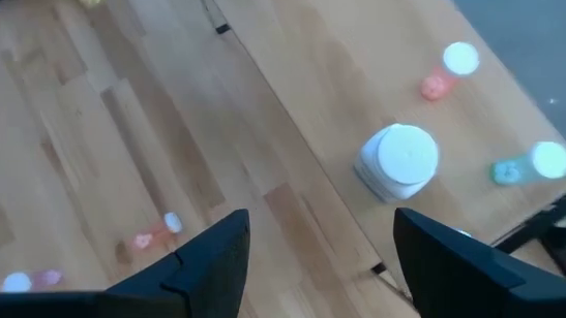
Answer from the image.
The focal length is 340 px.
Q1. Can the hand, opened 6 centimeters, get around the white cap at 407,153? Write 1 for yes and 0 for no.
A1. 1

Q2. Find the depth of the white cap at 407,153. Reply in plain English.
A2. It's 21.4 centimeters away.

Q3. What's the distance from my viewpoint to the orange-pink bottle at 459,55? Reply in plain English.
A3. Maybe 25.1 centimeters.

